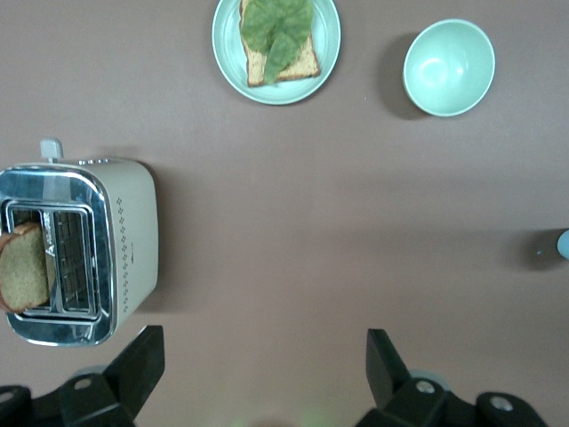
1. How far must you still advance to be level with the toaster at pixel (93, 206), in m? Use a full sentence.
Along the gripper's pointing direction, the toaster at pixel (93, 206) lies ahead of the fingertips by 0.270m.
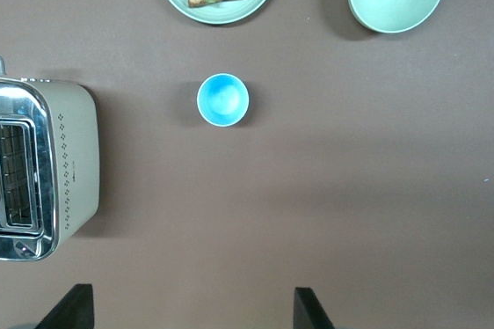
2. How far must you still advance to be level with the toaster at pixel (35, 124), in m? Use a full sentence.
Along the gripper's pointing direction, the toaster at pixel (35, 124) lies ahead of the fingertips by 0.274m.
